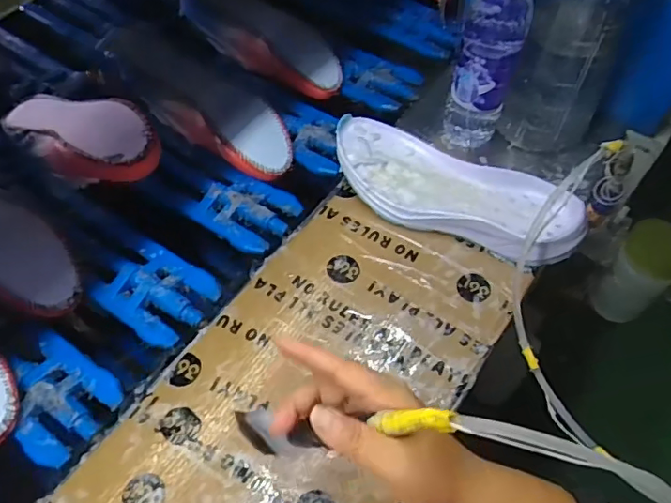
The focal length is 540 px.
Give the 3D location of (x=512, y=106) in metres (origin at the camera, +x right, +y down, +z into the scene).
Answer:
(0.206, -0.168, 0.622)

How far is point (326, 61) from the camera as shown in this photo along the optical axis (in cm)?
75.0

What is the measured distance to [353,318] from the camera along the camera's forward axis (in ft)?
1.723

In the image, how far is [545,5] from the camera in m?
0.544

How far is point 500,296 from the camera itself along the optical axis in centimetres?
53.9

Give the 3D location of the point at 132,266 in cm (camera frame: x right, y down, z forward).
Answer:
(-22.5, 1.8, 60.8)

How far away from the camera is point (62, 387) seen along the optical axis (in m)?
0.526

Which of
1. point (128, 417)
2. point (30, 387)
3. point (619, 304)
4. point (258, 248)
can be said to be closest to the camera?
point (128, 417)

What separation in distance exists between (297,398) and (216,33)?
0.618 meters

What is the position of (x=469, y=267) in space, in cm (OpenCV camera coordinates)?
(14.0, 1.7, 55.8)

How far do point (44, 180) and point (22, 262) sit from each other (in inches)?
6.47

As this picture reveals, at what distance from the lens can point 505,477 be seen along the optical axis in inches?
13.02

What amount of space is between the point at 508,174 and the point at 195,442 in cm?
41.4

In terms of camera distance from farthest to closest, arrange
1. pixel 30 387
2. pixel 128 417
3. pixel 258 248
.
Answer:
pixel 258 248
pixel 30 387
pixel 128 417

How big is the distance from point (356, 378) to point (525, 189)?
371mm

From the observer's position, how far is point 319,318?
526mm

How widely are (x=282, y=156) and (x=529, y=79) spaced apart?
303 mm

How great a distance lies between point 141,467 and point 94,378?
12.9 centimetres

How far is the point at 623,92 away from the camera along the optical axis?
0.665 meters

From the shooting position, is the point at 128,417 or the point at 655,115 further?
the point at 655,115

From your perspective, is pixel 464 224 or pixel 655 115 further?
pixel 655 115

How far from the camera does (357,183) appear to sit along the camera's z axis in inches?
23.13

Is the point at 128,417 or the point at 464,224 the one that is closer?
the point at 128,417
